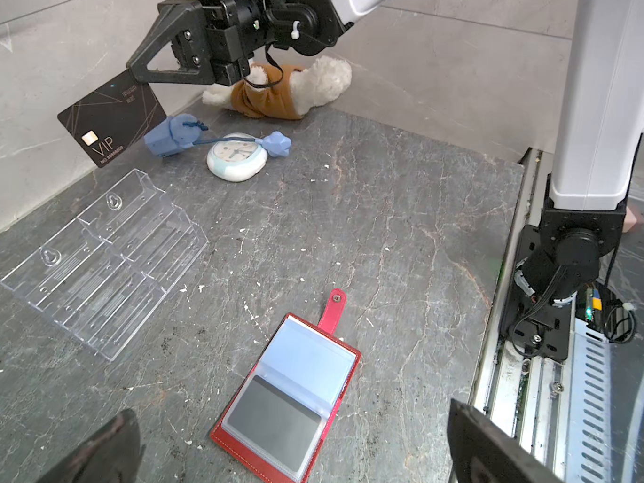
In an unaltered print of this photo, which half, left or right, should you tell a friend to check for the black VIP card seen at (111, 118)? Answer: left
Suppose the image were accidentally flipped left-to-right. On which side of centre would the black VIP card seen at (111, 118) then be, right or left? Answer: right
